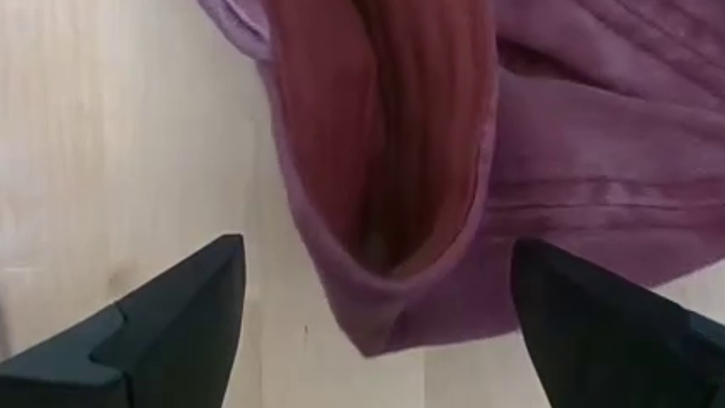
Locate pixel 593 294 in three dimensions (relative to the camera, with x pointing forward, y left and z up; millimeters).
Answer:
(82, -33, -13)

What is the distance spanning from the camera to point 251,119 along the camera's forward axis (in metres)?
0.153

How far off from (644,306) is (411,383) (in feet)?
0.295

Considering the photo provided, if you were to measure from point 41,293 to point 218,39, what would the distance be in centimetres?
9.6

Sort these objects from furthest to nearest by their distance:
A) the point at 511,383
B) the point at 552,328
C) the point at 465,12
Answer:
the point at 511,383
the point at 465,12
the point at 552,328

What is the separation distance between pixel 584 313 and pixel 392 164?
0.184 feet

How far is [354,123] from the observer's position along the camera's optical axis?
119 millimetres

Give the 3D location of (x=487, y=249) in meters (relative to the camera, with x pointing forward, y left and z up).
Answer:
(0.133, -0.029, -0.011)

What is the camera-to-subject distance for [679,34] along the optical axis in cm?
13.6

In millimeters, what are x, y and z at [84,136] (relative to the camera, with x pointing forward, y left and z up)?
(159, 84, 20)

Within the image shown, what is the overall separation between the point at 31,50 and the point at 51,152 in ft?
0.104

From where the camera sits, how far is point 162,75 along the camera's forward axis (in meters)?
0.154

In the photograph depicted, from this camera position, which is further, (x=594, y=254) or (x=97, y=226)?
(x=97, y=226)

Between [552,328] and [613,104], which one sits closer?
[552,328]

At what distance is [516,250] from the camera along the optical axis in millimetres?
106

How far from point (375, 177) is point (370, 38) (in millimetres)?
32

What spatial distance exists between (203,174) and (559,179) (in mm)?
95

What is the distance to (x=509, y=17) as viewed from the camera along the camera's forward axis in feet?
0.450

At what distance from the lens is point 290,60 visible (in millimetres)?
104

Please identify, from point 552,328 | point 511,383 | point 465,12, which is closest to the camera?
point 552,328

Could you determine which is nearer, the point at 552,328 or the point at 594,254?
the point at 552,328

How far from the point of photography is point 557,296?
9.0cm

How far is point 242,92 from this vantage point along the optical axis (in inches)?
6.00
